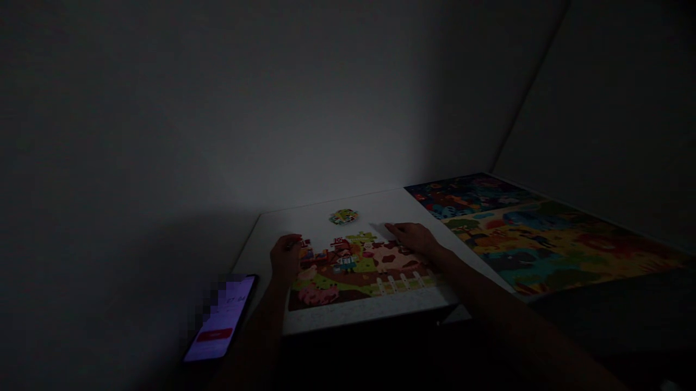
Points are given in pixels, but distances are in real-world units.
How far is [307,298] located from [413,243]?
0.867 feet

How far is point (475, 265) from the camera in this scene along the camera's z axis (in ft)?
1.115

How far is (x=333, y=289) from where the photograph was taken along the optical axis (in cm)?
34.4

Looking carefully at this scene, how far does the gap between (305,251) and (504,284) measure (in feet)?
1.303

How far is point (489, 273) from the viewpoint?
1.053 ft

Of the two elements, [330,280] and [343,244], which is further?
[343,244]

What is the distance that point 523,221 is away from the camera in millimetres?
422

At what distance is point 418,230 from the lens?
0.385 metres

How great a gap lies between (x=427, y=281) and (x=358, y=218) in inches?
10.43

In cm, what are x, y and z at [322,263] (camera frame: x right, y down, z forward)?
(-5.4, 21.4, 40.6)

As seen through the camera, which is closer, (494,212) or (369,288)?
(369,288)

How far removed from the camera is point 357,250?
421 mm

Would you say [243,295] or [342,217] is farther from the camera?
[342,217]

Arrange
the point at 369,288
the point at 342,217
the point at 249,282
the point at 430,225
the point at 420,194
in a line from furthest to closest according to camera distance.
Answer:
the point at 420,194 > the point at 342,217 > the point at 430,225 > the point at 249,282 > the point at 369,288

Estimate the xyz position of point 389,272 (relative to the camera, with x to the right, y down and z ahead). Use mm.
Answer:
(93, 213, 354)

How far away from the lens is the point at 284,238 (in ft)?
1.284

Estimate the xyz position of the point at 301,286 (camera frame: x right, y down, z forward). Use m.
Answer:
(-0.092, 0.255, 0.359)

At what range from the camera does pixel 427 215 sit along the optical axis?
0.494m

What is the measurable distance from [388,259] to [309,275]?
0.184 m

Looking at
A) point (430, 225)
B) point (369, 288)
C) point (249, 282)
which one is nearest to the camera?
point (369, 288)

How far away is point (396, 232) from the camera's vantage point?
16.00 inches

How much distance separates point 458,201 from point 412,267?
1.071ft

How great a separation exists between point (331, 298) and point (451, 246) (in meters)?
0.300
